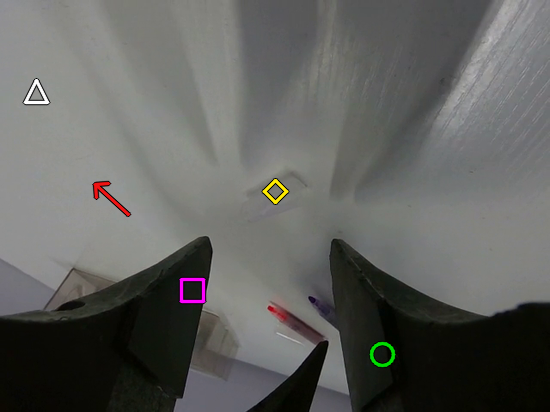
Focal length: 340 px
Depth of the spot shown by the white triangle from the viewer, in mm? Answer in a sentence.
The camera is 155 millimetres from the spot shown by the white triangle.
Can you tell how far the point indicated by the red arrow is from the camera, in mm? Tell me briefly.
Somewhere near 221 millimetres.
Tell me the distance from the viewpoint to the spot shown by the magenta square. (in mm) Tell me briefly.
119 millimetres from the camera.
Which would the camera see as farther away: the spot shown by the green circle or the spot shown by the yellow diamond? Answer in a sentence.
It's the spot shown by the yellow diamond.
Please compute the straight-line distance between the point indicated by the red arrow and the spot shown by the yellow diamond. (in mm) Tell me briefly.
Somewhere around 132 millimetres.
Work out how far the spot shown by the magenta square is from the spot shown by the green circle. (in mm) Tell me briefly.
Approximately 73 millimetres.
